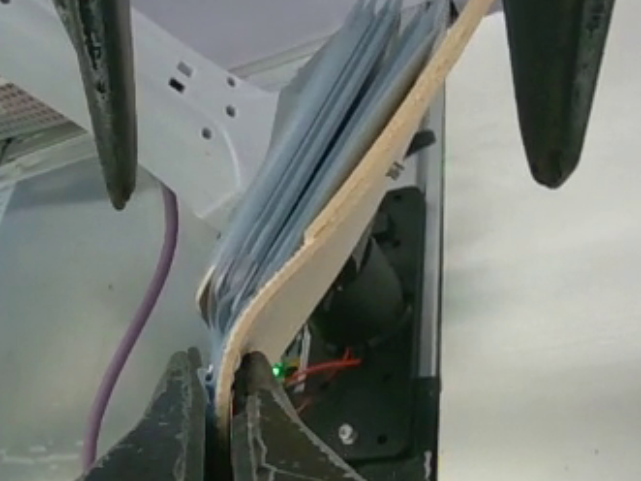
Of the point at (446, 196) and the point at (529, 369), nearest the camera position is the point at (529, 369).
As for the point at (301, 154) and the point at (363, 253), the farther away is the point at (363, 253).
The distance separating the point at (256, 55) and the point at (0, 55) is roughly 0.427 meters.
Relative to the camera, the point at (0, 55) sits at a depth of 0.377 meters.
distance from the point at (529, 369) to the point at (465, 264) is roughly 0.088 meters
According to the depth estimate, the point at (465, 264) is 0.534 meters from the camera.
